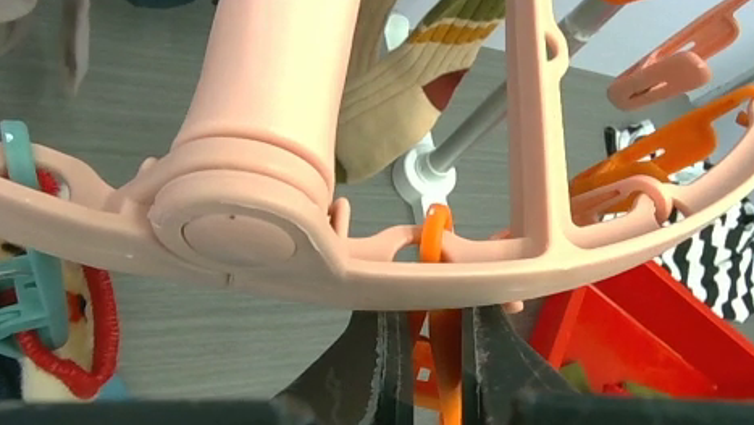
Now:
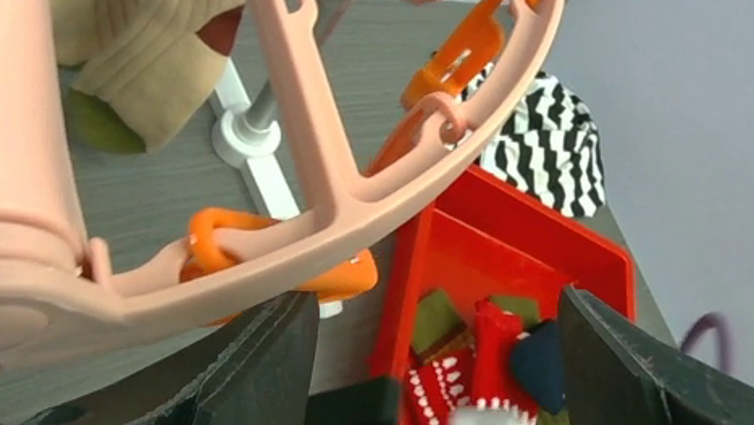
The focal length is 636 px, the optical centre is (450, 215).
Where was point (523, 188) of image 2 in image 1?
[677, 278]
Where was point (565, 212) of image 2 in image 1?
[716, 312]
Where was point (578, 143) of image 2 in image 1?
[742, 243]
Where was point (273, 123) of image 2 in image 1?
[451, 169]
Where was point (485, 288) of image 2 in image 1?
[619, 372]
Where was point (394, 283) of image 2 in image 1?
[538, 344]
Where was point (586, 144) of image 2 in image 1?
[750, 246]
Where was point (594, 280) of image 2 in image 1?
[736, 389]
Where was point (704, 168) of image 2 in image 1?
out of view
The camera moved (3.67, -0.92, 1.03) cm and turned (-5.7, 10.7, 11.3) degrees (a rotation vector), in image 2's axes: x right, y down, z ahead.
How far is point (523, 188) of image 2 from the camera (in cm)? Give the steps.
Same point in image 1: (677, 278)
Lens distortion: small
With the camera's turn undone = (677, 278) rotated by (5.7, -10.7, -11.3) degrees = (552, 181)
Parallax in x = 552 - 523 = 29 px
Pixels from centre = 552 - 450 = 102 px
Depth = (focal length * move right - pixels from centre * move ahead) / parallax = (636 * 3.67 - 102 * 1.03) / 29 = (2334.12 - 105.06) / 29 = 2229.06 / 29 = 76.9 cm
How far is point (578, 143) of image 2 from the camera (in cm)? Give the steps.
Same point in image 1: (742, 243)
Lens distortion: small
With the camera's turn undone = (742, 243) rotated by (5.7, -10.7, -11.3) degrees = (604, 137)
Parallax in x = 604 - 578 = 26 px
Pixels from centre = 604 - 450 = 154 px
Depth = (focal length * move right - pixels from centre * move ahead) / parallax = (636 * 3.67 - 154 * 1.03) / 26 = (2334.12 - 158.62) / 26 = 2175.5 / 26 = 83.7 cm
